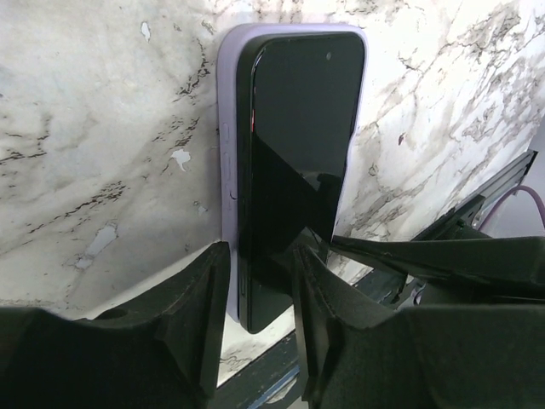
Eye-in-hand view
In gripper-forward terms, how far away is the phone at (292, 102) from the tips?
3.6 cm.
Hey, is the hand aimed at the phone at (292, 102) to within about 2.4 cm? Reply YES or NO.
NO.
